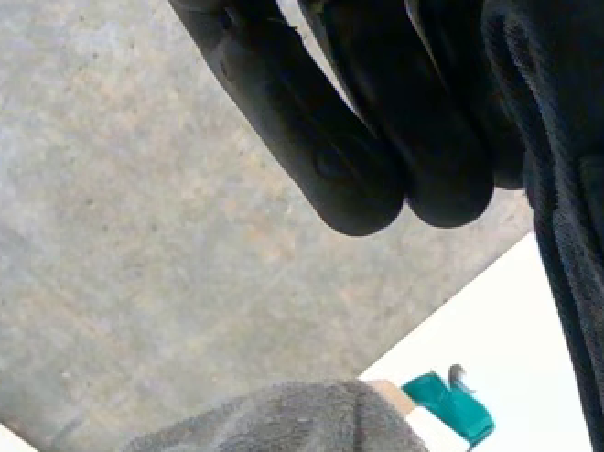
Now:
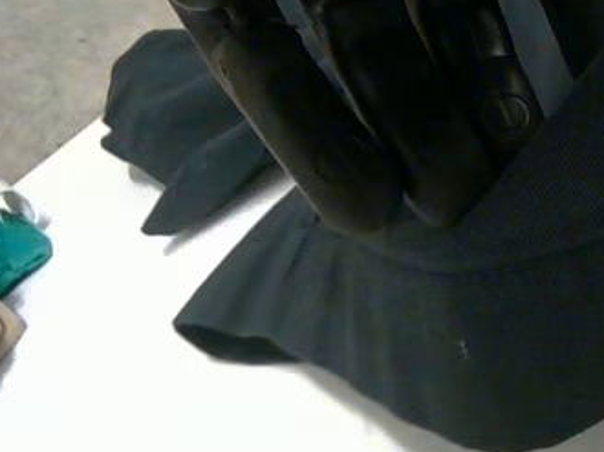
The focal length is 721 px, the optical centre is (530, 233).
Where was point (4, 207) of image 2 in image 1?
[447, 375]
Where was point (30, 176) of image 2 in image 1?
[426, 329]
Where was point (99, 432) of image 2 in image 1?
out of view
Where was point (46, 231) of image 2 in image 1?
[477, 399]
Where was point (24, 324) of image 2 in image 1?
out of view
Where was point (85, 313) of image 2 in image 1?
out of view
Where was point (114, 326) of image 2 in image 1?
out of view
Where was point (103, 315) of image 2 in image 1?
out of view
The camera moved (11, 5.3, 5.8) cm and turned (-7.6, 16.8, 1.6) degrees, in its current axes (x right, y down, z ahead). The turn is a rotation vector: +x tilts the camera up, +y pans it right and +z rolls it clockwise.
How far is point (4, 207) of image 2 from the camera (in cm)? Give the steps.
Same point in image 1: (447, 375)
Lens distortion: too large to triangulate
Depth ≈ 42.8 cm
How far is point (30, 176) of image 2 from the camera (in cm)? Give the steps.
Same point in image 1: (426, 329)
Lens distortion: too large to triangulate
Depth ≈ 56.6 cm
